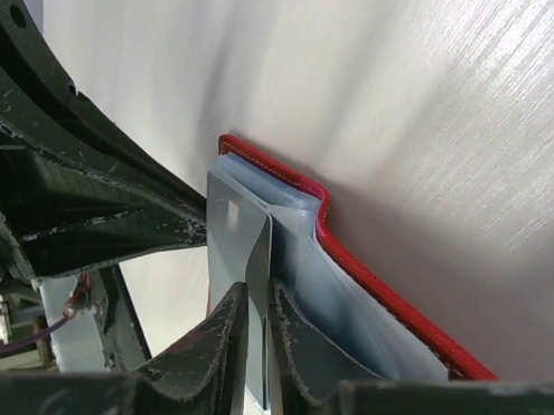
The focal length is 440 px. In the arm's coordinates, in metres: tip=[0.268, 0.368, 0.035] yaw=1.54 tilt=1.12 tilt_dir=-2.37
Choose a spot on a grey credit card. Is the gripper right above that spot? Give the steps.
Grey credit card: at (240, 224)
Going straight down, the gripper lands at: (306, 279)
Gap right in the image ≈ -0.014 m
Gap up in the image ≈ 0.020 m
Image right, in the arm's axes = (cos(yaw), sin(yaw)) = (cos(1.54), sin(1.54)) = (0.031, 1.000)
Image up, in the arm's axes = (-sin(yaw), cos(yaw)) = (-1.000, 0.031)
Move = gap right × image right + gap up × image up = -0.014 × (0.031, 1.000) + 0.020 × (-1.000, 0.031) = (-0.020, -0.013) m
Goal = tip + move = (0.268, 0.368) + (-0.020, -0.013) = (0.248, 0.355) m
Distance to move = √((-0.020)² + (-0.013)²) = 0.024 m
Lined up (within 0.02 m)? 0.024 ≥ 0.02, so no
